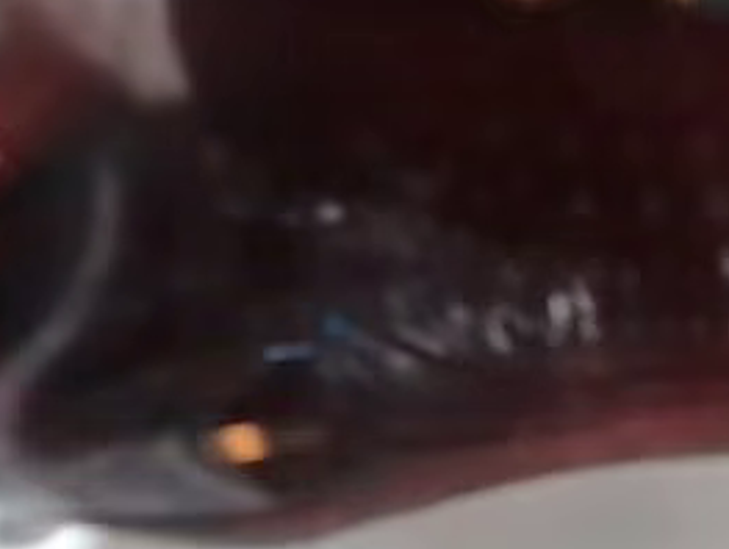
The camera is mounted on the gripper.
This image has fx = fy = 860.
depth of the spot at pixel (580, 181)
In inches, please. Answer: 3.7 in
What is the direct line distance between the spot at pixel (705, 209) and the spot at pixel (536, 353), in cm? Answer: 2.4 cm
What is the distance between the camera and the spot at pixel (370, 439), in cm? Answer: 9.4 cm
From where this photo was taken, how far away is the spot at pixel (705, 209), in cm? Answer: 9.0 cm
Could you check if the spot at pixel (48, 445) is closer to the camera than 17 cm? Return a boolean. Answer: True
